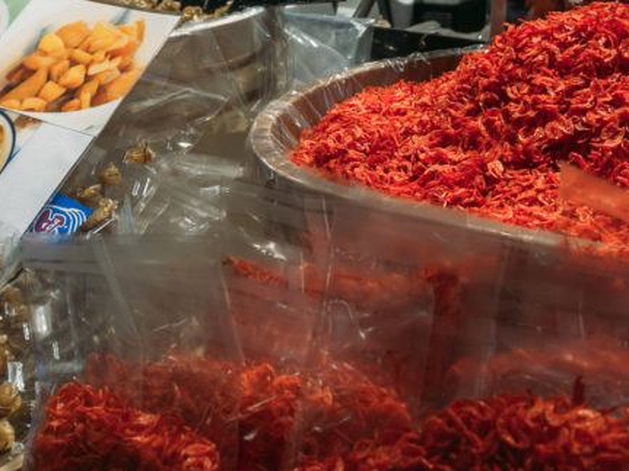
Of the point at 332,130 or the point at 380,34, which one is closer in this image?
the point at 332,130

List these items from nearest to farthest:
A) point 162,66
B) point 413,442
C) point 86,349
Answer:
point 413,442, point 86,349, point 162,66

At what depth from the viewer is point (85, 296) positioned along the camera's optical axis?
0.83 metres

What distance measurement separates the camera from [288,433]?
73 cm

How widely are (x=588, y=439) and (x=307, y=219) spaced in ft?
1.16

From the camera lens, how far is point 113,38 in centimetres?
132

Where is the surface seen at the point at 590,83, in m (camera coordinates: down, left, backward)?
(-0.17, -0.30, -0.97)

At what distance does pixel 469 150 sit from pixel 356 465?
1.52ft

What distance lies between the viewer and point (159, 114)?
4.64 feet

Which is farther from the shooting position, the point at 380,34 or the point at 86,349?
the point at 380,34

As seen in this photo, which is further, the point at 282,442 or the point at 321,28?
the point at 321,28

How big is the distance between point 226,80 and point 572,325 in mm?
908

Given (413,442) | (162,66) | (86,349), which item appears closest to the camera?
(413,442)

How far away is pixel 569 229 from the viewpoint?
2.51 ft

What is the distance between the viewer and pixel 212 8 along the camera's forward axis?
1.48 meters

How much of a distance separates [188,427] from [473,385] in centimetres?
22

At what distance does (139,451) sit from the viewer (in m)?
0.69

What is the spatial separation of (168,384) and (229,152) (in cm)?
81

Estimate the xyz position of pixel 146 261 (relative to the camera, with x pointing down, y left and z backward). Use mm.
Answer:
(22, 146, -812)

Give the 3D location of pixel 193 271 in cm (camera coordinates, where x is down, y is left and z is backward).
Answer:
(3, 10, -80)

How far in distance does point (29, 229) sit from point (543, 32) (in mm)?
668

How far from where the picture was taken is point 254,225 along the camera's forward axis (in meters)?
0.87

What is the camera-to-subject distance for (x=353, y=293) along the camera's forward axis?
2.44ft
